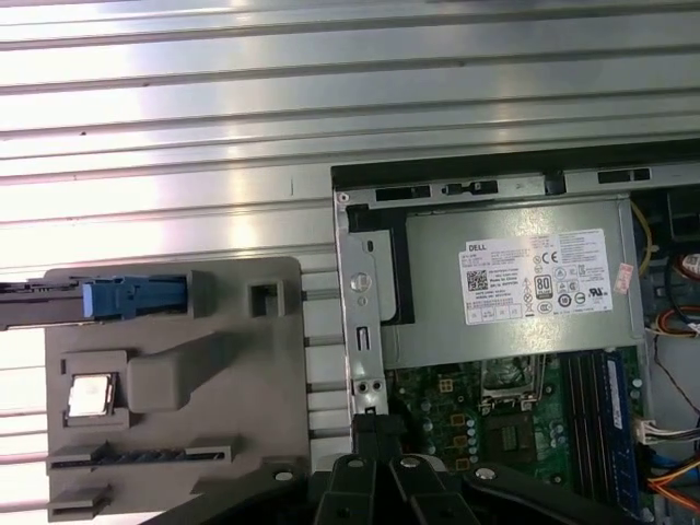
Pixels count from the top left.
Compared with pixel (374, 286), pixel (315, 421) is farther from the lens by 16.6 centimeters.
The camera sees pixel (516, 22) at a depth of 39.4 centimeters.
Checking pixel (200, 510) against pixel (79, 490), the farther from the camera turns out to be pixel (79, 490).
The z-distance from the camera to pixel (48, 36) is 38.3 centimeters.
